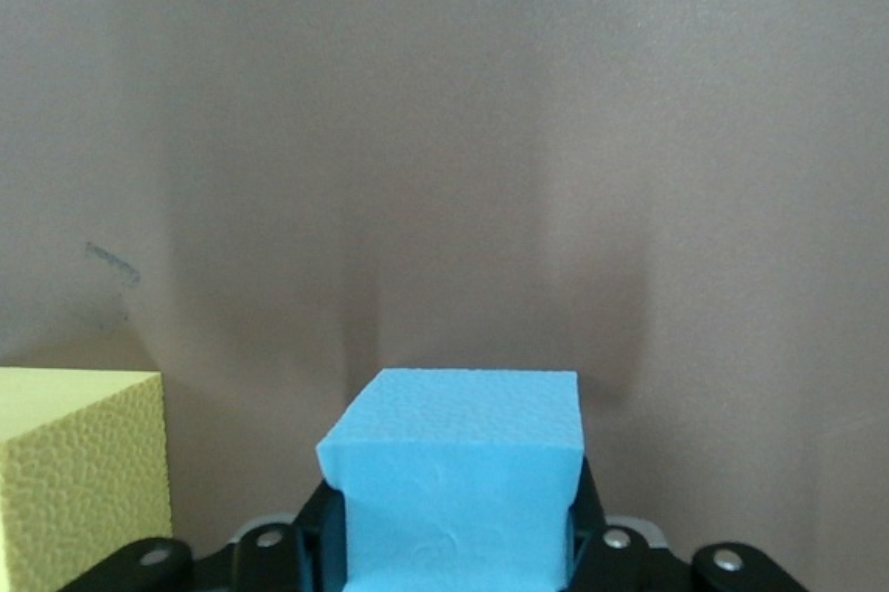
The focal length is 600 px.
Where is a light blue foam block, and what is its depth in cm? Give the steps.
Pixel: (454, 463)
Endpoints: (345, 508), (568, 508)
Span in pixels = 568 - 345 = 223 px
True span ~ 4.9 cm
Depth = focal length * true span / span in pixels = 600 * 4.9 / 223 = 13.2 cm
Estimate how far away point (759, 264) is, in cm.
17.7
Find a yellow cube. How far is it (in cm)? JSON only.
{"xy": [81, 435], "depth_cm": 16.0}
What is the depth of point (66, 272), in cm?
19.1
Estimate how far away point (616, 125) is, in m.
0.175
